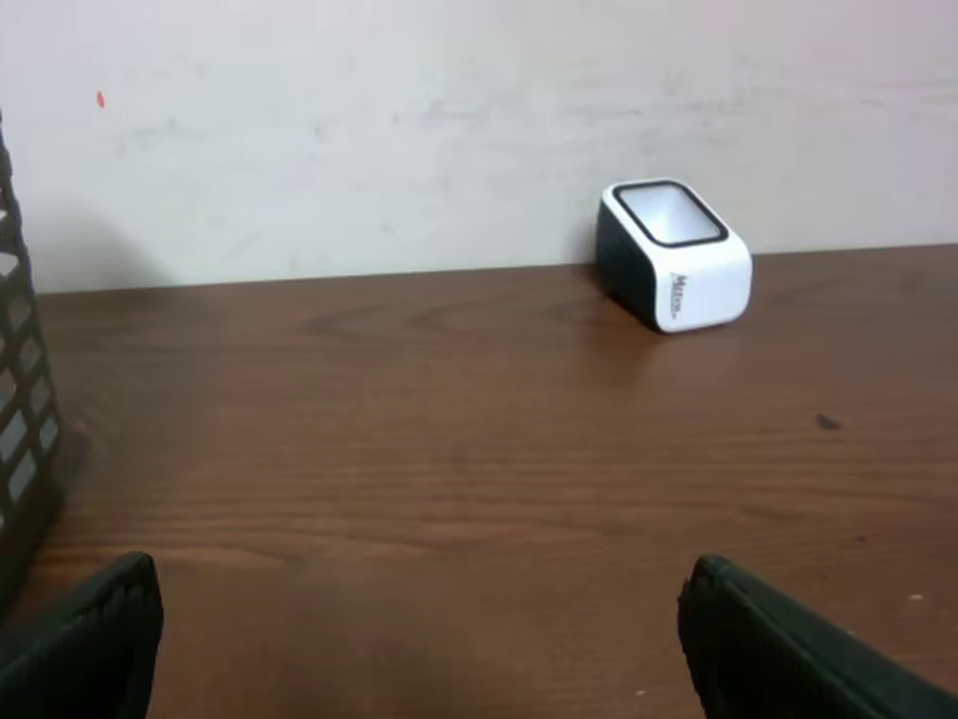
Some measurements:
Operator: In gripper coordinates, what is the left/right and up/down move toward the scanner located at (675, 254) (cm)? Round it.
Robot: right: 19 cm and down: 7 cm
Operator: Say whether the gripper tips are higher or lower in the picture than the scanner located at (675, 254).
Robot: lower
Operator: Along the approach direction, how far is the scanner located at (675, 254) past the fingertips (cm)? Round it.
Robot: 39 cm
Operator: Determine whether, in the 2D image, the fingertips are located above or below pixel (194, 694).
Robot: above
